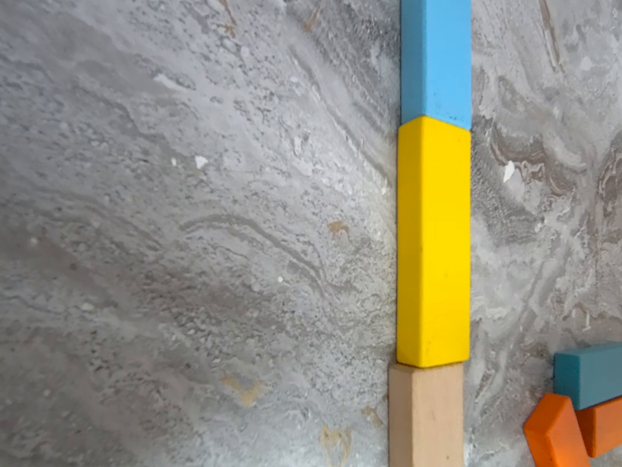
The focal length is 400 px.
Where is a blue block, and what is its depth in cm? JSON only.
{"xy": [433, 53], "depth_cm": 15.3}
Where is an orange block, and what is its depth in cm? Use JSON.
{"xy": [552, 430], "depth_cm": 20.6}
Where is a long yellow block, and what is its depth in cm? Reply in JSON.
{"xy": [433, 161], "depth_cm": 15.2}
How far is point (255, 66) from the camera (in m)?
0.127
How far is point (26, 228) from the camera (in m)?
0.094
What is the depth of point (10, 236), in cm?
9.2
